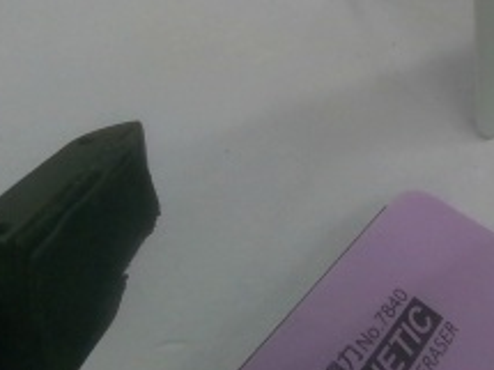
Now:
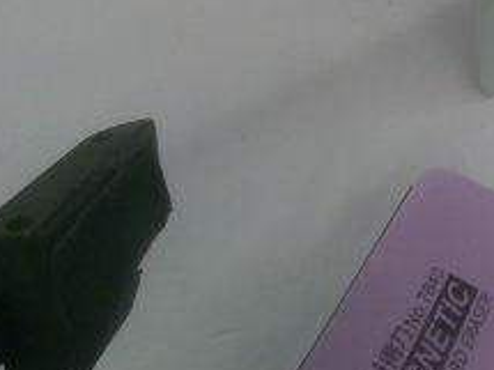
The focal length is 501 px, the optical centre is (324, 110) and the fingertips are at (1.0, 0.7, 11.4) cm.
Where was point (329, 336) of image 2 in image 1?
[272, 346]
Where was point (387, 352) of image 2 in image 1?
out of view
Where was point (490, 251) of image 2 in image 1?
[461, 279]
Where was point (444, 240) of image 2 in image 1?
[412, 261]
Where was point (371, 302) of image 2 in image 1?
[323, 316]
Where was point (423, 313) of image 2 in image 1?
[379, 335]
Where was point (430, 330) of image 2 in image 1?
[383, 354]
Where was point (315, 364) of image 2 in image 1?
out of view
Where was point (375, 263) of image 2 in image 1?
[335, 275]
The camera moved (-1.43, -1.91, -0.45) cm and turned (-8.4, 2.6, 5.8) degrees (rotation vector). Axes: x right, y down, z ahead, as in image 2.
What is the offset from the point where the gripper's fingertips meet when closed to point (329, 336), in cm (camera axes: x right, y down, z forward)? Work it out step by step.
In image 1: (272, 346)
Lens distortion: small
With the camera's turn undone = (272, 346) rotated by (8.4, -2.6, -5.8) degrees = (272, 267)
Disparity in y = 267 - 336 = -69 px
Pixels from centre = 267 - 110 = 157 px
Depth = (focal length · move down - pixels from centre · move ahead) / disparity = (501 · (-1.91) - 157 · (-0.45)) / (-69) = (-956.91 - (-70.65)) / (-69) = -886.26 / (-69) = 12.8 cm
Right of the camera = (x - centre x) · depth / focal length = (329 - 324) · 12.8 / 501 = 0.1 cm
Down from the camera = (y - centre y) · depth / focal length = (336 - 110) · 12.8 / 501 = 5.8 cm
Offset = (right, down, depth) - fingertips = (0.1, 5.8, 12.8) - (1.0, 0.7, 11.4) = (-0.9, 5.1, 1.4) cm
If I closed now, would that point be between the fingertips? no
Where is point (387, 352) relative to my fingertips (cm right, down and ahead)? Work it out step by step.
In image 1: out of view, so can't triangulate
Depth ≈ 12.7 cm
Right of the camera = (x - centre x) · depth / focal length = (387 - 324) · 12.7 / 501 = 1.6 cm
Down from the camera = (y - centre y) · depth / focal length = (352 - 110) · 12.7 / 501 = 6.1 cm
Offset = (right, down, depth) - fingertips = (1.6, 6.1, 12.7) - (1.0, 0.7, 11.4) = (0.6, 5.4, 1.3) cm
If I closed now, would that point be between the fingertips? no
